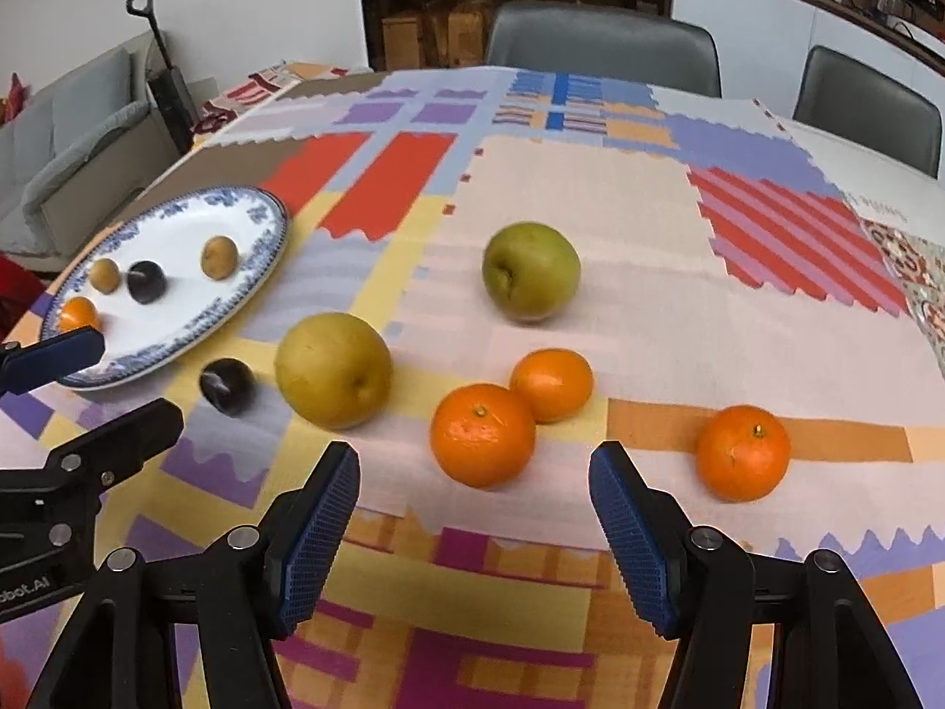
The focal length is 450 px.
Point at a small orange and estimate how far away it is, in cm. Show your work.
Location: (481, 426)
Edges: (430, 435), (534, 435)
Size in pixels = 534 - 430 = 104 px
Physical size ≈ 3.8 cm
Depth = focal length * physical size / size in pixels = 450 * 3.8 / 104 = 16.4 cm
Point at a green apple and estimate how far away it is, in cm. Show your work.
Location: (530, 262)
Edges: (494, 235), (565, 306)
Size in pixels = sqrt((565 - 494)^2 + (306 - 235)^2) = 100 px
Physical size ≈ 4.8 cm
Depth = focal length * physical size / size in pixels = 450 * 4.8 / 100 = 21.6 cm
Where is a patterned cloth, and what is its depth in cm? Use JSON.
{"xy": [477, 634], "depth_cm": 13.2}
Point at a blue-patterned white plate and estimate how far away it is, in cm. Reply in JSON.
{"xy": [145, 337], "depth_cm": 22.7}
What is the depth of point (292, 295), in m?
0.253
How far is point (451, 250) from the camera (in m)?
0.276
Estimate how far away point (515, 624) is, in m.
0.134
